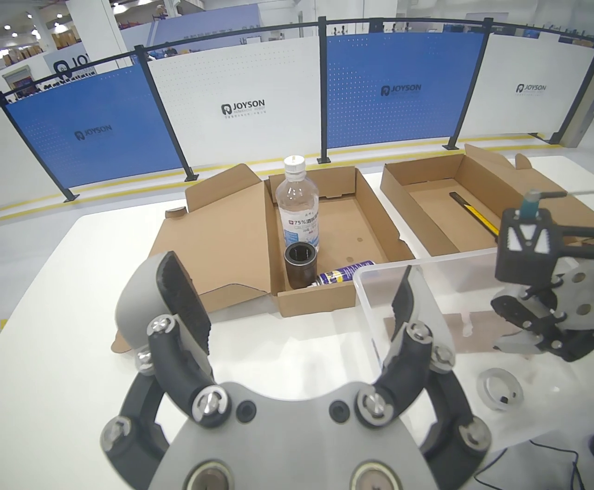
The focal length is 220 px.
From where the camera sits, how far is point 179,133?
2.130m

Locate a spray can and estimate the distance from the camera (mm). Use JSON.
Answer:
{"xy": [340, 274], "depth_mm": 342}

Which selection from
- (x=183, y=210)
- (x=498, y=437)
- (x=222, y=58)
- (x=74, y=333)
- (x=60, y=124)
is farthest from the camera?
(x=60, y=124)

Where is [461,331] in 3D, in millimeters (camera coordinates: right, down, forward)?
(244, 110, 310)

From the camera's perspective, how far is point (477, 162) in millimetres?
490

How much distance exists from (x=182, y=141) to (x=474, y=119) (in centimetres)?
306.6

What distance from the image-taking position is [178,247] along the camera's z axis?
451mm

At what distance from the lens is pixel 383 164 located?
7.252 ft

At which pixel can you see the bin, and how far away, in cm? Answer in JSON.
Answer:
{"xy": [366, 278], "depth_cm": 28.6}

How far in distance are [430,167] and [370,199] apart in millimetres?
217

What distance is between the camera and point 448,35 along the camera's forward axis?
5.559 ft

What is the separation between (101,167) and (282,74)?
6.900 feet

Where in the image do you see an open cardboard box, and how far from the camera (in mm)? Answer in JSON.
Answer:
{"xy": [342, 298], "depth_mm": 329}

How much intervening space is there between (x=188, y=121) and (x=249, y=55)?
79.7 cm

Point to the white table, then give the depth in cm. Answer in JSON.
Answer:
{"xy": [70, 288], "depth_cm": 42.7}

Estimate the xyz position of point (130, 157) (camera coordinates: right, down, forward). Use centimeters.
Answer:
(-169.6, -101.1, 224.1)

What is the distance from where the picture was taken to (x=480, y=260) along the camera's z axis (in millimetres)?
288

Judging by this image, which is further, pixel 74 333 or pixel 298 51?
pixel 298 51

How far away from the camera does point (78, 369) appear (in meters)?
0.318

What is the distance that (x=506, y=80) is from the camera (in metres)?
1.929

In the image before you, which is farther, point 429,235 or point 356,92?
point 356,92

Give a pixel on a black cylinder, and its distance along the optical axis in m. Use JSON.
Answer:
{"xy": [300, 264], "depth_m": 0.326}

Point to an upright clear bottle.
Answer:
(299,208)
